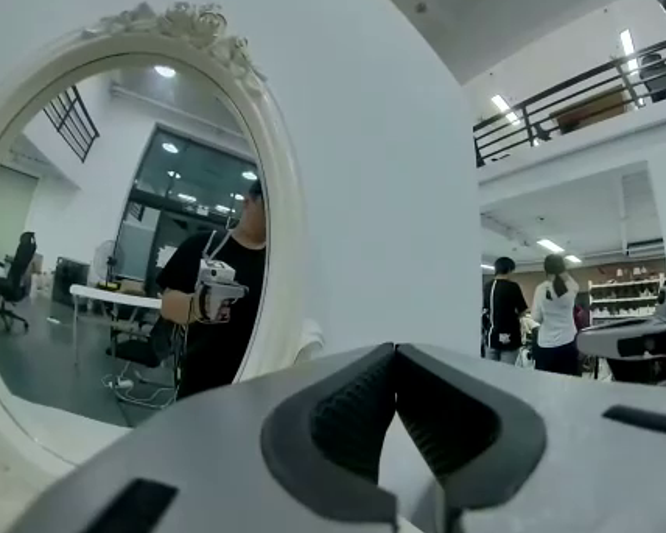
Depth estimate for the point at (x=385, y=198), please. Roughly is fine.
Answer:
0.4 metres
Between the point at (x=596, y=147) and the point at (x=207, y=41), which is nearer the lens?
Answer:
the point at (x=207, y=41)
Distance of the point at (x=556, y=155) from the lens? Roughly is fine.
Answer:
1.6 metres
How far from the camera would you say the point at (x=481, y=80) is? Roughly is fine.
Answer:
2.9 metres
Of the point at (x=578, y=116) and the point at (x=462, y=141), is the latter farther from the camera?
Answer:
no
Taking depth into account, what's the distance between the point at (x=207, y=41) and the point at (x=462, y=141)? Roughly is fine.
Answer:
0.7 metres
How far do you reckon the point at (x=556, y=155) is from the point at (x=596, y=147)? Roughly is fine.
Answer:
0.5 metres
